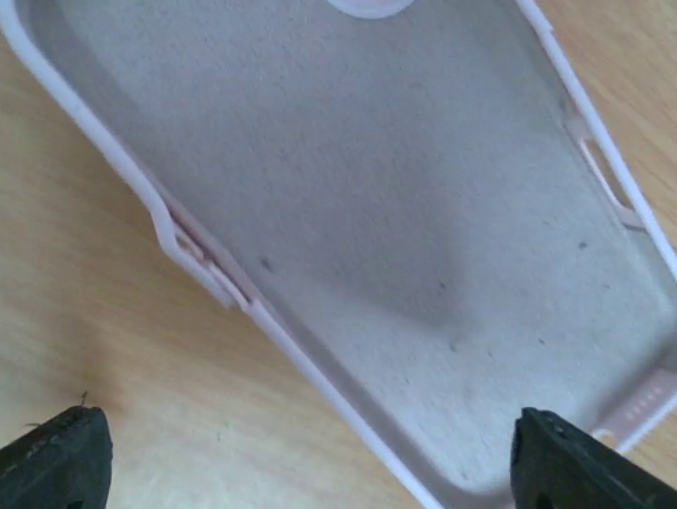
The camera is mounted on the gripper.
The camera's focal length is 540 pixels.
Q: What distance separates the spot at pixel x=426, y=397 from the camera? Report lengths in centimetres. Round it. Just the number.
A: 12
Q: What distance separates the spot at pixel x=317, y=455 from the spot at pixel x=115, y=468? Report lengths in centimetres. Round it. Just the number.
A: 4
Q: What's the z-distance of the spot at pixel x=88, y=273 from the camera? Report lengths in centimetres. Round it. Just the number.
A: 10
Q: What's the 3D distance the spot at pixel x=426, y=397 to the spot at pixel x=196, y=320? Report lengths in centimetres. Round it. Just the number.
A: 5
